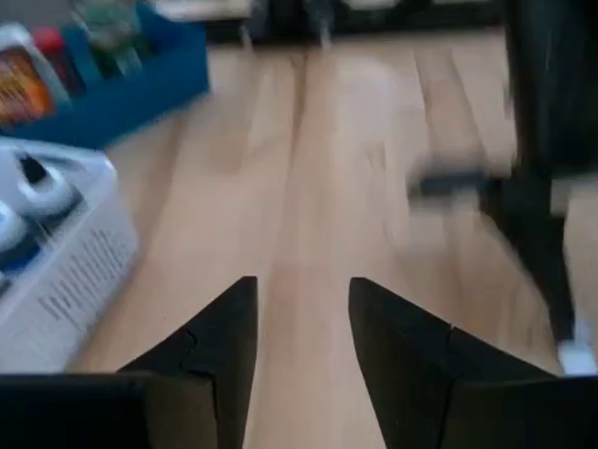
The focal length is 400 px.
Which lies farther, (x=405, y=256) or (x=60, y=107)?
(x=60, y=107)

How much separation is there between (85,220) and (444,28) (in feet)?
1.66

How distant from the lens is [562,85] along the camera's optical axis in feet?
0.66

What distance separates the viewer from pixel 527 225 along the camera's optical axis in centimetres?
22.1

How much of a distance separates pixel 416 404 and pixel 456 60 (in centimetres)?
51.2

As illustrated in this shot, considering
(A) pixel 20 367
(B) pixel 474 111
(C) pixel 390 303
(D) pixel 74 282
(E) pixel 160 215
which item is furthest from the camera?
(B) pixel 474 111

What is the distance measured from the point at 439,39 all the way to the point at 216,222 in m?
0.39

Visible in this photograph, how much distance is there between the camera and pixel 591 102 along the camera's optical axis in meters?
0.20

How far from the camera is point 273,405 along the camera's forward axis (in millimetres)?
247

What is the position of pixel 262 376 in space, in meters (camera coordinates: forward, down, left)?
(0.259, 0.098, 0.024)

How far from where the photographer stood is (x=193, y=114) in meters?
0.46

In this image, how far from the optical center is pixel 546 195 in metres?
0.21

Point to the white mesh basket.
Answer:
(54, 293)

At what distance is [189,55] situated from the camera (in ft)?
1.47

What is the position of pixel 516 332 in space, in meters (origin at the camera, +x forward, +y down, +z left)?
(0.271, 0.070, -0.141)

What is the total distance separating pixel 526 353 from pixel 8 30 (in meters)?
0.53

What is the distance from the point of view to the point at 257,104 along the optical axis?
1.533 ft

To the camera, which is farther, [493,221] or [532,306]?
[532,306]
